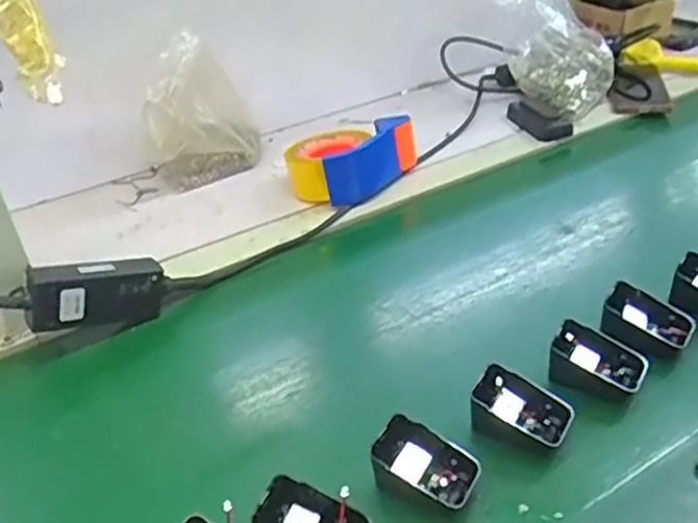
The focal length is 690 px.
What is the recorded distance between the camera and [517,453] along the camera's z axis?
483 millimetres

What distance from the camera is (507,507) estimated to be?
0.457 m

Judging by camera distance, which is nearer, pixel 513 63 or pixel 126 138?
pixel 126 138

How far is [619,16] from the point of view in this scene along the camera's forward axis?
1.080m

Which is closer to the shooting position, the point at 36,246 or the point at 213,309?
the point at 213,309

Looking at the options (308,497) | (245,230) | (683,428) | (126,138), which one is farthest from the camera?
(126,138)

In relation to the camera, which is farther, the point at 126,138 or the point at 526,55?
the point at 526,55

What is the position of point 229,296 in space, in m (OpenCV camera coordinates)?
(-0.123, 0.036, 0.706)

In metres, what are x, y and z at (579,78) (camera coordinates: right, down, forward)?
(0.320, -0.253, 0.950)

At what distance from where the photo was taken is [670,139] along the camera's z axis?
0.906m

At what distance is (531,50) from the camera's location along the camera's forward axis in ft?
3.286

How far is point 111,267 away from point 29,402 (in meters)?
0.141

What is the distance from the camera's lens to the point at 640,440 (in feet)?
1.615

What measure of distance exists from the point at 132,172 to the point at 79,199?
8.4 centimetres

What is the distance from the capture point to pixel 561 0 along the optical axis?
1019mm

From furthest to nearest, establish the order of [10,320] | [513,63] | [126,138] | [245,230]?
[513,63] > [126,138] > [245,230] > [10,320]

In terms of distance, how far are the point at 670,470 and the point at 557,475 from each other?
74mm

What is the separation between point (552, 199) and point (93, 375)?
2.121 feet

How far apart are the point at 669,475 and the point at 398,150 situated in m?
0.474

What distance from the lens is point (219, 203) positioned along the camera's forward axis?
824 millimetres

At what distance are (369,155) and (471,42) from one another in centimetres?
38.1

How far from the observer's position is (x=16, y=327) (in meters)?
0.633

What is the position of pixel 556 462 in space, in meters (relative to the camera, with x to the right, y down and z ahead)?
(0.143, 0.138, 0.473)
